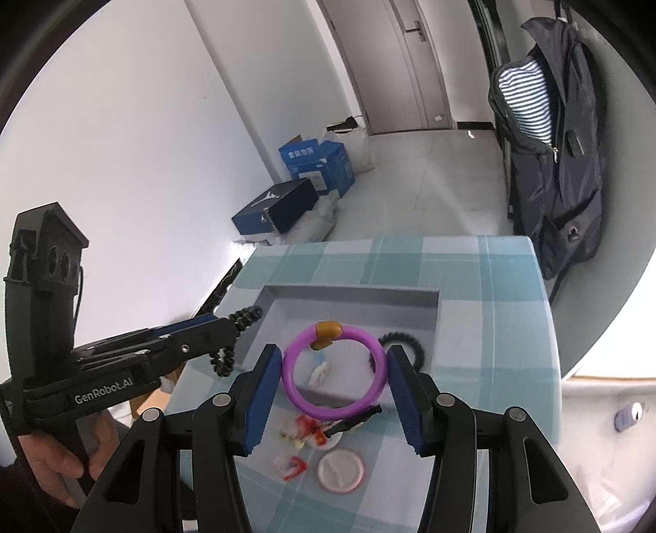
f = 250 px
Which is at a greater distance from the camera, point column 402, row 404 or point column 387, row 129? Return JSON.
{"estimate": "point column 387, row 129"}
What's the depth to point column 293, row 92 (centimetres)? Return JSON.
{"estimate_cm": 132.4}
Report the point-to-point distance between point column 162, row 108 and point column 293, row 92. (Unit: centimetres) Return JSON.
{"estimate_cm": 96.6}
